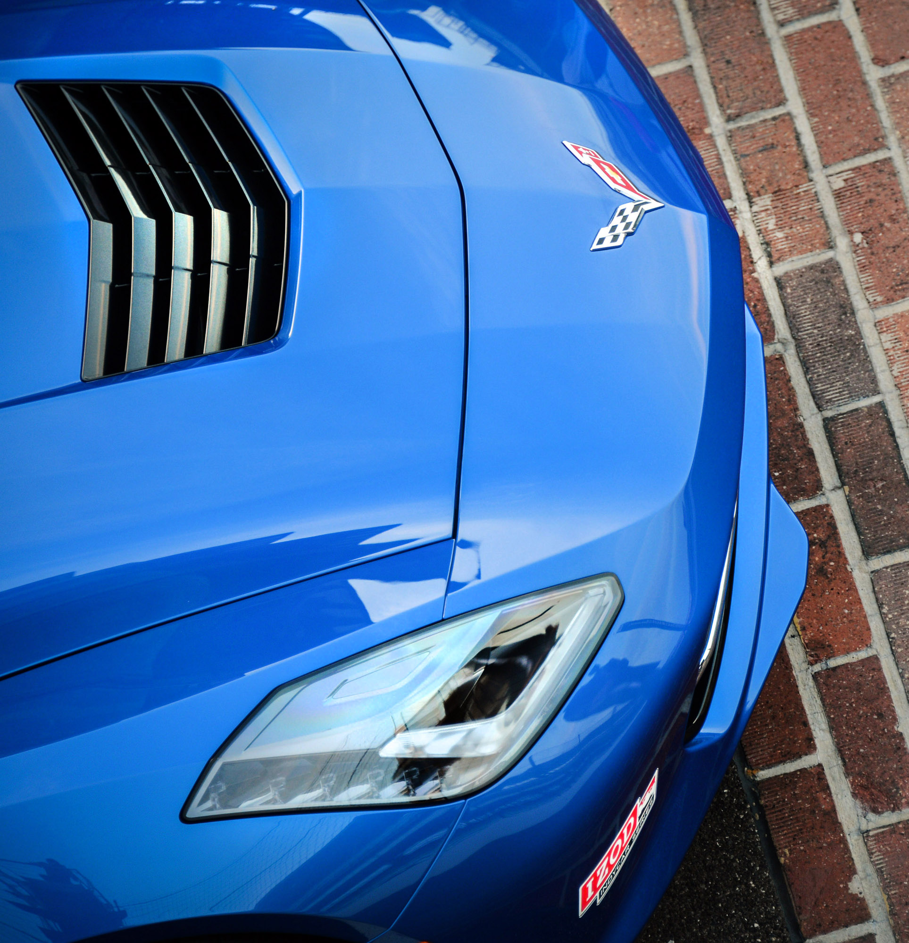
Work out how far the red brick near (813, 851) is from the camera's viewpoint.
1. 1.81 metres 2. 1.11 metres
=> 1
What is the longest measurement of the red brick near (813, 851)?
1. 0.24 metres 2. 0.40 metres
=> 1
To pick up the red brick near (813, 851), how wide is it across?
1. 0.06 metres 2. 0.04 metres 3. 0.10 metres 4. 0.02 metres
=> 3
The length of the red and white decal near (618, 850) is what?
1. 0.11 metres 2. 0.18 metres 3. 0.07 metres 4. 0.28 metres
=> 2
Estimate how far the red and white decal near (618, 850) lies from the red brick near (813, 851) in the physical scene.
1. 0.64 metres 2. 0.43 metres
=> 1
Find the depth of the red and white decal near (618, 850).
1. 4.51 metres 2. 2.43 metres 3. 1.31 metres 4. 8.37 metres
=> 3
